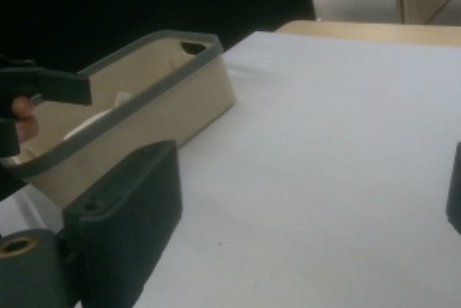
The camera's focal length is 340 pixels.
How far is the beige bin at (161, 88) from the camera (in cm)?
34.7
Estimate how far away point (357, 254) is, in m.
0.248
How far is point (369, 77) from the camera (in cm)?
42.5
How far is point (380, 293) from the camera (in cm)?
22.2
